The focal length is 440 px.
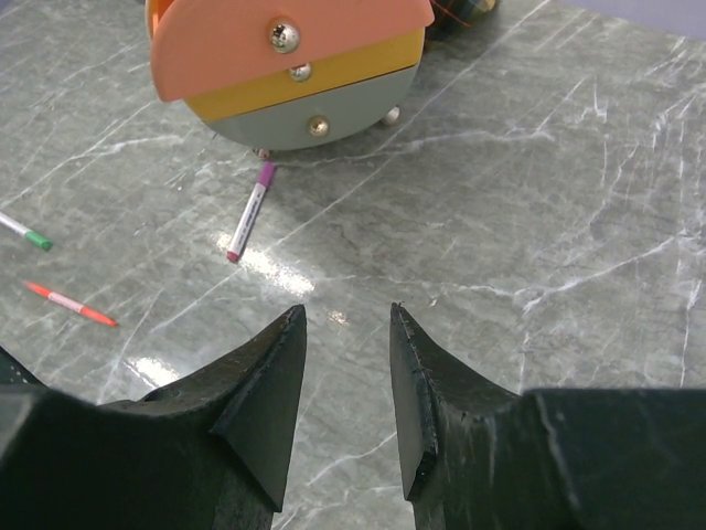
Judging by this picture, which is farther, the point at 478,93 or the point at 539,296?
the point at 478,93

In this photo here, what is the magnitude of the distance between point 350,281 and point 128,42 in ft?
1.671

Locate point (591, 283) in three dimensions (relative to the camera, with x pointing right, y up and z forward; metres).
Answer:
(0.220, -0.019, 0.410)

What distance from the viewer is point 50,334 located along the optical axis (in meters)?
0.472

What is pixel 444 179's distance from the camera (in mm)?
472

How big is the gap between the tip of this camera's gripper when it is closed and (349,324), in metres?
0.283

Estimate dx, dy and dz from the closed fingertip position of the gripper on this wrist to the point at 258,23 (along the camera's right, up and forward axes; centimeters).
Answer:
(-6.4, 18.0, 14.2)

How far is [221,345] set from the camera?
0.439m

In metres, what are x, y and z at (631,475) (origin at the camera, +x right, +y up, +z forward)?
(0.019, -0.015, 0.030)

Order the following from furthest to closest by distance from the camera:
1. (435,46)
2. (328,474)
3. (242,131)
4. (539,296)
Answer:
(435,46)
(242,131)
(539,296)
(328,474)

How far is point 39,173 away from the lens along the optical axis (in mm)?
560

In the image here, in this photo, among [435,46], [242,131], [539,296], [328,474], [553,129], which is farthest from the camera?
[435,46]

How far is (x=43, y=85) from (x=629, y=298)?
0.799 meters

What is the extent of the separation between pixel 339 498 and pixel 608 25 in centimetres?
60.1

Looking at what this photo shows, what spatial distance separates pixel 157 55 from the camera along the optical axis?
298 mm

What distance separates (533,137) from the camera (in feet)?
1.562

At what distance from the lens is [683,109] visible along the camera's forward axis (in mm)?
463

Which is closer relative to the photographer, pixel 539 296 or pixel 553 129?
pixel 539 296

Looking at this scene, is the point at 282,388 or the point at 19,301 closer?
the point at 282,388

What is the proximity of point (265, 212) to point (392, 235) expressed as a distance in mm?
147

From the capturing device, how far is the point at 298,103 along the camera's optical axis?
1.367 ft

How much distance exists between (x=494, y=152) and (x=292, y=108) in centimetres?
22.2

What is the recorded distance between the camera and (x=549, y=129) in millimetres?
477

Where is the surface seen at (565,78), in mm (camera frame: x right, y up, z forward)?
(237, 213, 498)

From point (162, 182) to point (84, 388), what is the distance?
9.65 inches

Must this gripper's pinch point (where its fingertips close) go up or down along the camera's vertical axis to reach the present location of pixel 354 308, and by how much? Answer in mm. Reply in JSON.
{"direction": "down", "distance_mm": 27}

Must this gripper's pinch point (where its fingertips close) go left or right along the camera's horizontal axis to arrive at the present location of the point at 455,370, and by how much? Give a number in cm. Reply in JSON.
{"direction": "right", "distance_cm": 2.5}
